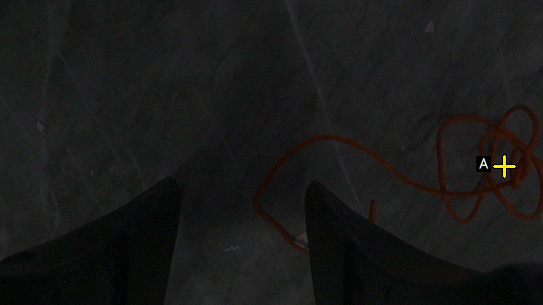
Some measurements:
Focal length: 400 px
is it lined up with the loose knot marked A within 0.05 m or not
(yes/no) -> No.
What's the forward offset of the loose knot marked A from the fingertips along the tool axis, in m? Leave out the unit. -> 0.019
